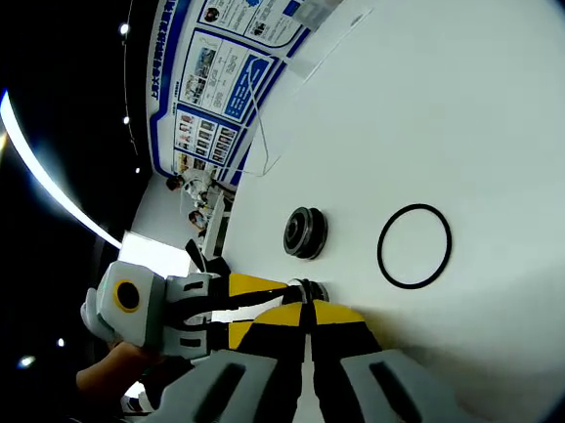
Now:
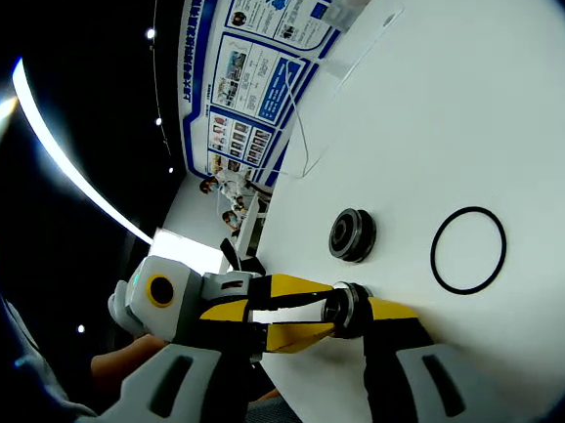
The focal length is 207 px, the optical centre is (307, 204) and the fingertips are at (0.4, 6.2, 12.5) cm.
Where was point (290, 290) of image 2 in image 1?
[247, 289]
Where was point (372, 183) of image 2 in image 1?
[325, 181]
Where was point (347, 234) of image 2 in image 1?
[299, 232]
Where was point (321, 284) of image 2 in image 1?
[276, 282]
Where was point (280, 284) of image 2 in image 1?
[237, 284]
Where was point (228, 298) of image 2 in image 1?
[190, 299]
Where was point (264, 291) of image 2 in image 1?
[223, 291]
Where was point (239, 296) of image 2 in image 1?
[201, 297]
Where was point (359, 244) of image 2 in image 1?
[310, 242]
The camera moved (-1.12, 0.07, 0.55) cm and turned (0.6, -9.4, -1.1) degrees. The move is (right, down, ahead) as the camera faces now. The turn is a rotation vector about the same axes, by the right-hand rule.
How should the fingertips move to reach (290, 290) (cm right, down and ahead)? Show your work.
Same point in image 1: (247, 289)
Lens distortion: too large to triangulate
Depth by eye ≈ 13.9 cm
Right of the camera ≈ -1.2 cm
Down from the camera ≈ 6.2 cm
From the fingertips = (right, down, depth) − fingertips = (-1.2, 6.2, 13.9) − (0.4, 6.2, 12.5) = (-1.6, 0.0, 1.4) cm
Is that point where the fingertips would close? maybe
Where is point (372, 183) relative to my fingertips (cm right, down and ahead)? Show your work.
Same point in image 1: (325, 181)
Lens distortion: too large to triangulate
Depth by eye ≈ 18.0 cm
Right of the camera ≈ 5.9 cm
Down from the camera ≈ -2.0 cm
From the fingertips = (right, down, depth) − fingertips = (5.9, -2.0, 18.0) − (0.4, 6.2, 12.5) = (5.5, -8.2, 5.5) cm
Is that point where the fingertips would close? no
